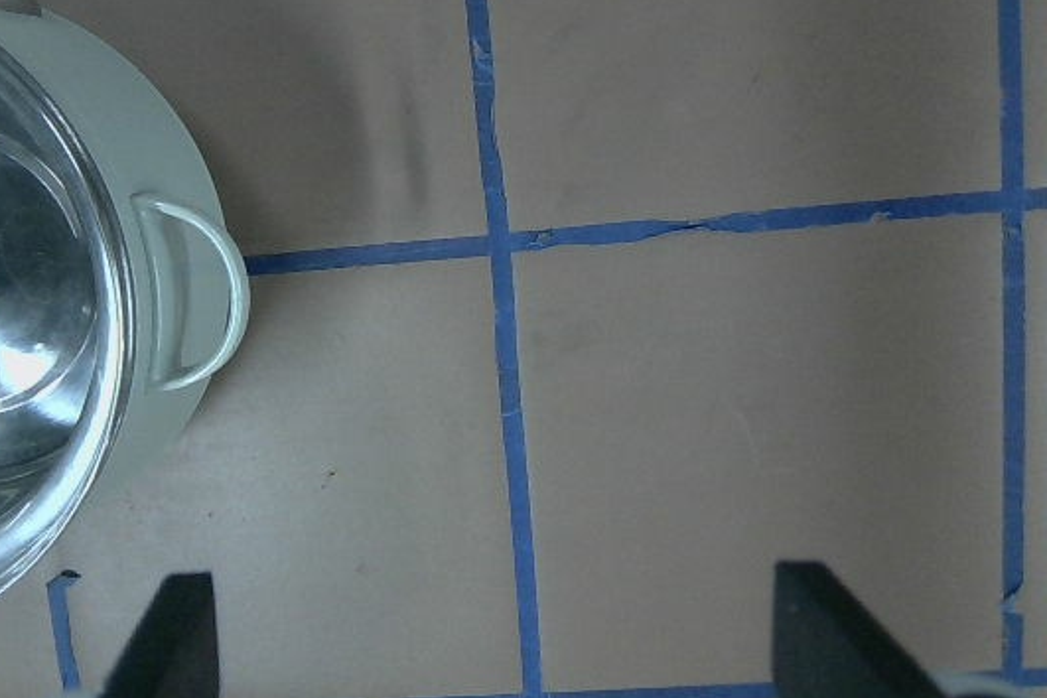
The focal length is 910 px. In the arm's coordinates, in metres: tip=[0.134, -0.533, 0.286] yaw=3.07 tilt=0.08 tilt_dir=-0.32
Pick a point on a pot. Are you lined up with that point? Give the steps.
Pot: at (172, 206)
Going straight down, the gripper lands at: (495, 333)
Error right in the picture: about -0.115 m
Error up in the picture: about 0.066 m
Picture right, in the arm's axes = (cos(yaw), sin(yaw)) = (cos(3.07), sin(3.07)) = (-0.997, 0.072)
Picture up, in the arm's axes = (-sin(yaw), cos(yaw)) = (-0.072, -0.997)
Move = error right * picture right + error up * picture up = -0.115 * (-0.997, 0.072) + 0.066 * (-0.072, -0.997) = (0.110, -0.074) m
Target = tip + move = (0.134, -0.533) + (0.110, -0.074) = (0.244, -0.607) m
Distance to move = sqrt(0.110^2 + (-0.074)^2) = 0.133 m
Lined up (within 0.02 m)? 0.133 >= 0.02, so no
